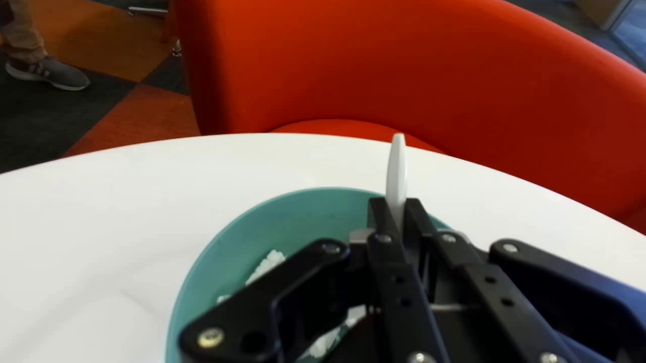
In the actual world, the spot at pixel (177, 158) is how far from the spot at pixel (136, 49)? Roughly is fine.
~1816 mm.

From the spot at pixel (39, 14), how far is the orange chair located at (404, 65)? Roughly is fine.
~1953 mm.

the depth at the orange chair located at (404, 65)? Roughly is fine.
~883 mm.

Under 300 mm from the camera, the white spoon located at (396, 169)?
Yes.

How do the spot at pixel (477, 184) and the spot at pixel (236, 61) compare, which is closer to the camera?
The spot at pixel (477, 184).

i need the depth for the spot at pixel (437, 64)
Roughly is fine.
~864 mm.

